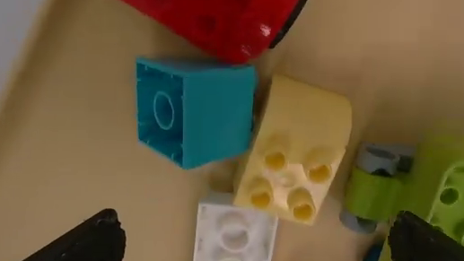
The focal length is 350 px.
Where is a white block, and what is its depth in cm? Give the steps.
Pixel: (232, 256)
Endpoints: (194, 253), (270, 260)
Apparent size = √((270 − 194)² + (260 − 253)²) = 76 px
True size ≈ 3.3 cm
Depth = focal length × true size ÷ apparent size = 350 × 3.3 ÷ 76 = 15.2 cm
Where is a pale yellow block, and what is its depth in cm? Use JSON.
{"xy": [293, 148], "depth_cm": 12.6}
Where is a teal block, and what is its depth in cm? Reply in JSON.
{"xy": [196, 111], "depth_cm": 11.1}
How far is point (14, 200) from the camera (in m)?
0.151
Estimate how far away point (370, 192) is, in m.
0.137
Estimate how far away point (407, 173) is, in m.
0.136
